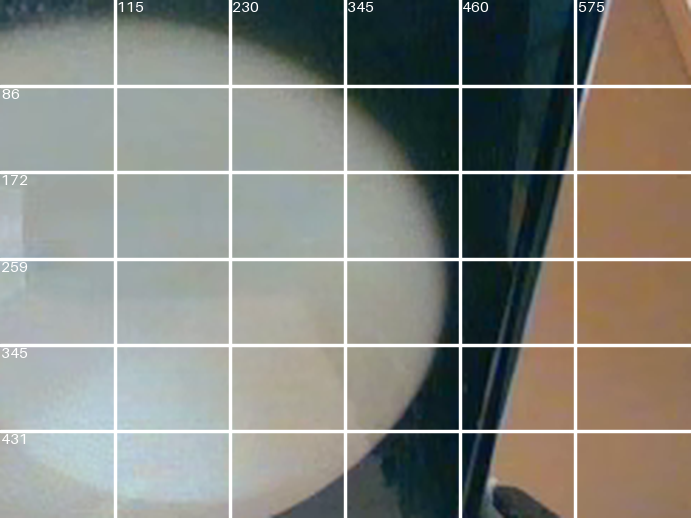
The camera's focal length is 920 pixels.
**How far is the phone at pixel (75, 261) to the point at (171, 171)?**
1.1 cm

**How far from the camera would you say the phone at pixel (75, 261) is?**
7.0 cm

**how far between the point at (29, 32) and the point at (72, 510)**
4.6 cm

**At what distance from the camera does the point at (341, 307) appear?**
7.7 cm

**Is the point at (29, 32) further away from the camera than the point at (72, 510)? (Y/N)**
N

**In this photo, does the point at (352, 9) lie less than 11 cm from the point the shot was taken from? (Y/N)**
Y

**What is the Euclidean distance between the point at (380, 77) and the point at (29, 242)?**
2.9 cm

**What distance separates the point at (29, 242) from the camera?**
6.8 cm

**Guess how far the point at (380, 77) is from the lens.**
6.7 cm

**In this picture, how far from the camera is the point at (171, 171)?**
6.8 cm

